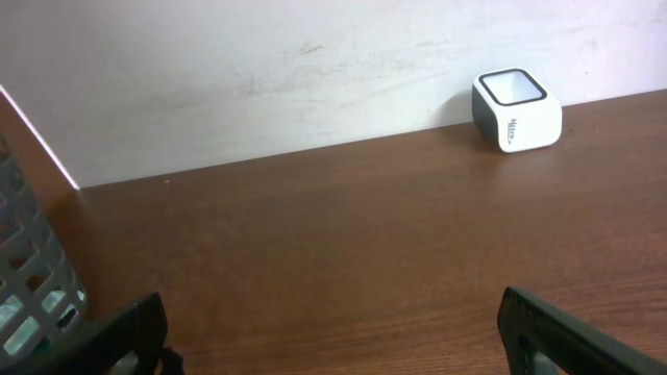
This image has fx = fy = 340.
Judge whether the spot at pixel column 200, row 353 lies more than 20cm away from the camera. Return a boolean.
True
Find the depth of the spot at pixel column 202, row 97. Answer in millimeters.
602mm
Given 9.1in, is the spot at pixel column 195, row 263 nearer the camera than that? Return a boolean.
False
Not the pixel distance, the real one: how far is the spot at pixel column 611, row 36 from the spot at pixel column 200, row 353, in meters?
0.727m
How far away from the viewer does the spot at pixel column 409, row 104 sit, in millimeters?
602mm
